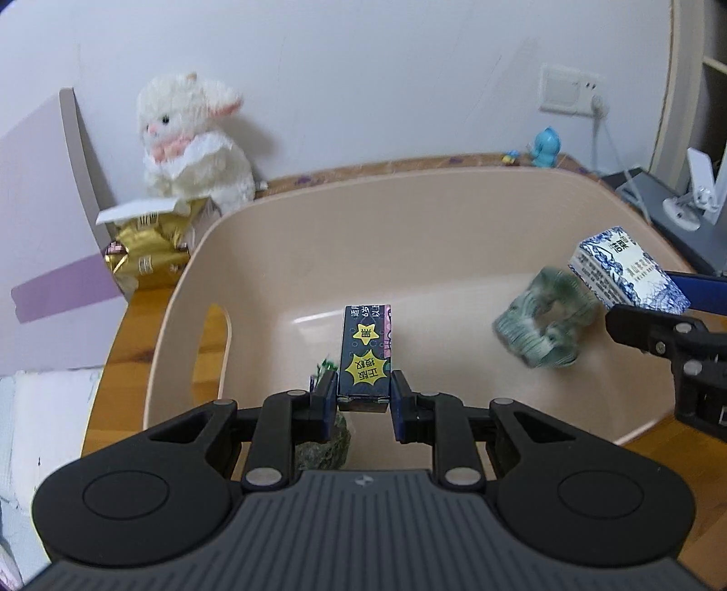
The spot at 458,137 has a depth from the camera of 53 cm.
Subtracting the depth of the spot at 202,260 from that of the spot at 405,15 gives 17 cm.
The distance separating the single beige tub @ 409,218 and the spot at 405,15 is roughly 37 cm.
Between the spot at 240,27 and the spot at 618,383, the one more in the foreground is the spot at 618,383.
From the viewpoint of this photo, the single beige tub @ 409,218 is 26 cm away.
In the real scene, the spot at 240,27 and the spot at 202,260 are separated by 40 cm, point to point.
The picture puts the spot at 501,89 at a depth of 47 cm.
